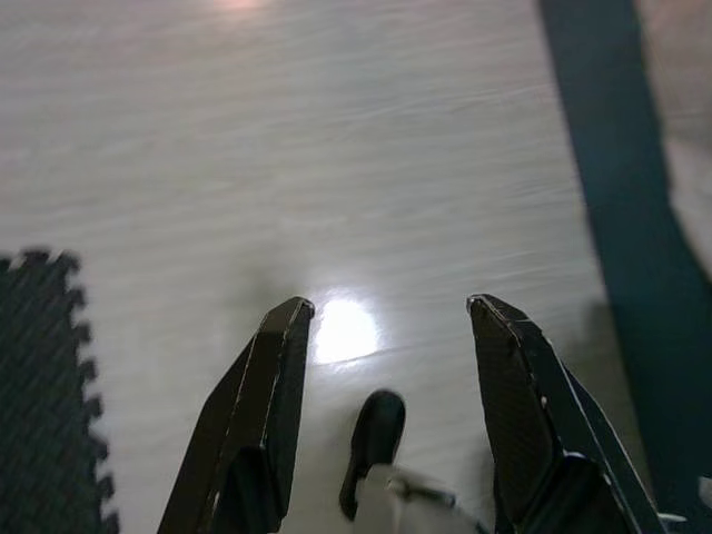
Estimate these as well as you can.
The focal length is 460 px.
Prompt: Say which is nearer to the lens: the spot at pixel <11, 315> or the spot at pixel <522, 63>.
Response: The spot at pixel <11, 315>

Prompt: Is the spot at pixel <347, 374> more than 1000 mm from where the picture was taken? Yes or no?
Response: No

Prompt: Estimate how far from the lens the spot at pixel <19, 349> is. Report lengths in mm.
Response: 607 mm

